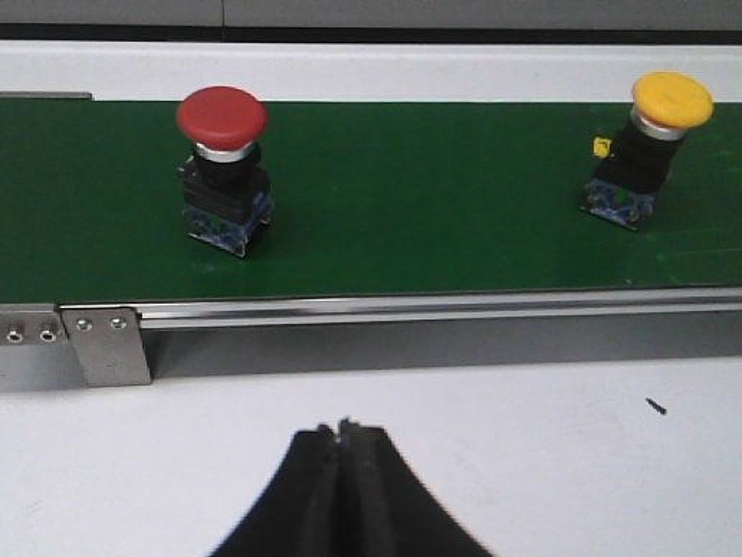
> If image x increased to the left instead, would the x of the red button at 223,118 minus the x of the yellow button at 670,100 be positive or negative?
positive
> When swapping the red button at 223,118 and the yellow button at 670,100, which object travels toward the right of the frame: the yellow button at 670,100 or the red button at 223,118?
the red button
